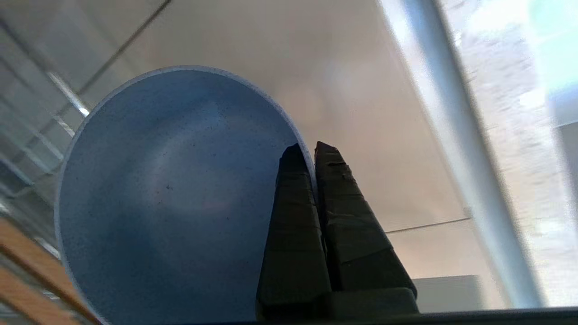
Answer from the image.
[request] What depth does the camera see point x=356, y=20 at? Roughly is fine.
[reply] 9in
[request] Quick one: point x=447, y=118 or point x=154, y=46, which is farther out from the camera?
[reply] Point x=154, y=46
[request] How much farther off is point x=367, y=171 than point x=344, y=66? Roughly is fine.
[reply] 2in
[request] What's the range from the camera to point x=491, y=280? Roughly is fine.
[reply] 14in
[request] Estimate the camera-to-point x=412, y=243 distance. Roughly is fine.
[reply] 14in
